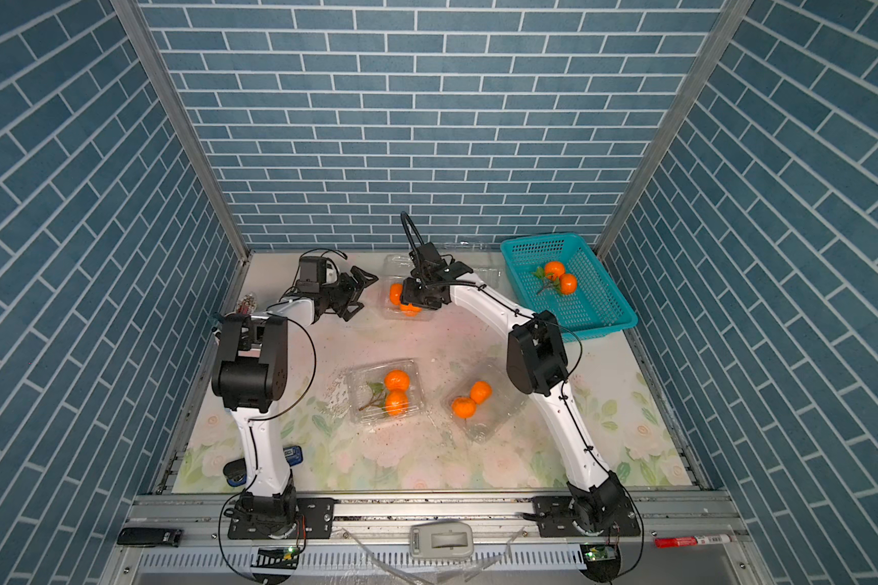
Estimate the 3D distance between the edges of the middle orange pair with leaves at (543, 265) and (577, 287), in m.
0.113
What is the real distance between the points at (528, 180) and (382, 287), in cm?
52.2
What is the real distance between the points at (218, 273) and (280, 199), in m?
0.289
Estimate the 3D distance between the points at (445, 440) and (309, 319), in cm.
41.4
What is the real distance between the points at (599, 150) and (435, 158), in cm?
43.6
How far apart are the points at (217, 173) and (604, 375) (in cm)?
117.9
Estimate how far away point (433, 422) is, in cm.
88.2
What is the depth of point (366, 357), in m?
0.994
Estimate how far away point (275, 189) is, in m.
1.083
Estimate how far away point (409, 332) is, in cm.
104.6
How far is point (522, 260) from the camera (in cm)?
117.1
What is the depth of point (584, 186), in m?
1.084
